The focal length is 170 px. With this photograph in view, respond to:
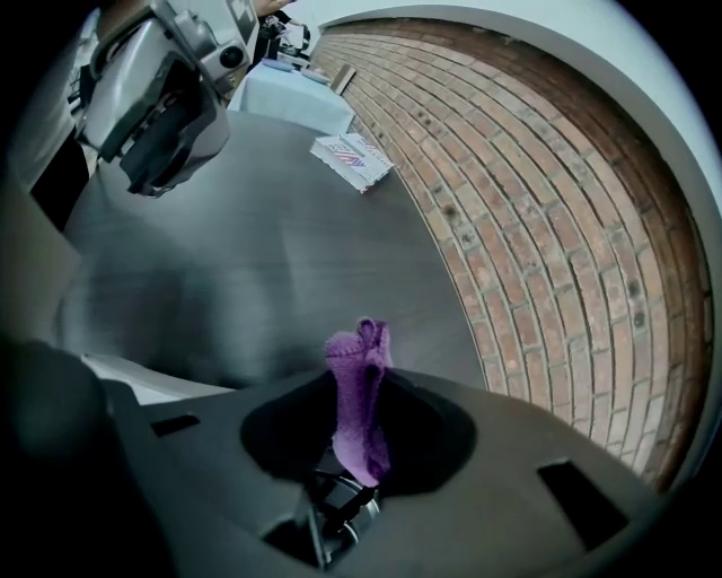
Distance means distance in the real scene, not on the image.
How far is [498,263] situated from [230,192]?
1.924ft

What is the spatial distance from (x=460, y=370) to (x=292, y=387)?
0.42m

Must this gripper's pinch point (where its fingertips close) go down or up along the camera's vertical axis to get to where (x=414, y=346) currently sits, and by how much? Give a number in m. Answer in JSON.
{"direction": "down", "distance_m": 0.055}

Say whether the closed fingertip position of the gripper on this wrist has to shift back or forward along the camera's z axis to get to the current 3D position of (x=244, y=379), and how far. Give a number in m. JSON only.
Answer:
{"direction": "forward", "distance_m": 0.035}

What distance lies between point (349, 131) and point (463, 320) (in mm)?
1103

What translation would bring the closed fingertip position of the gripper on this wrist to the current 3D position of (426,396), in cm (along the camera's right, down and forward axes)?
(3.7, -0.5, -4.3)

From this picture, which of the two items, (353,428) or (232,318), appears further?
(232,318)

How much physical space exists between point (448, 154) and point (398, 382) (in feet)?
2.09

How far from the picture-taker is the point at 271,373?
160 mm

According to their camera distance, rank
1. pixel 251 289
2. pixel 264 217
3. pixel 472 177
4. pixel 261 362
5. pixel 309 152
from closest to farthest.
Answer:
1. pixel 261 362
2. pixel 251 289
3. pixel 264 217
4. pixel 309 152
5. pixel 472 177

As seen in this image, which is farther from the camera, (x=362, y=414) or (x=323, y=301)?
(x=323, y=301)

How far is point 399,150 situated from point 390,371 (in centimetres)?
76.0

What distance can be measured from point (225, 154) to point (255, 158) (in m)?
0.06

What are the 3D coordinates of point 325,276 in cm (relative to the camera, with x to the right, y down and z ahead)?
(-4.8, -1.4, 24.3)

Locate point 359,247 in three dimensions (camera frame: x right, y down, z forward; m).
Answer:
(0.001, -0.069, 0.304)

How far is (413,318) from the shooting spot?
314mm

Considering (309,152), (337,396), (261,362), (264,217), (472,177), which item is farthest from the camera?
(472,177)

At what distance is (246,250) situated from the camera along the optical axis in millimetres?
192

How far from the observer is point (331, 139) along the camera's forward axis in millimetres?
352

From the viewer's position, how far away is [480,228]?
396mm

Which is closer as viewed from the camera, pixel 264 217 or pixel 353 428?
pixel 353 428

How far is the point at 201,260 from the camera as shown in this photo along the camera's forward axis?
0.513ft

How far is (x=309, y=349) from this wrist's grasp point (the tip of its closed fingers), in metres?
0.10

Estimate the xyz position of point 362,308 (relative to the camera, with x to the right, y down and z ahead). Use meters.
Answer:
(0.006, 0.035, 0.258)

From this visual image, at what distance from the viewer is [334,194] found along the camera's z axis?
1.066ft

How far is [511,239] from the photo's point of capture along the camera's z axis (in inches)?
13.19

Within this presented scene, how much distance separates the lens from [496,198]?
346 millimetres
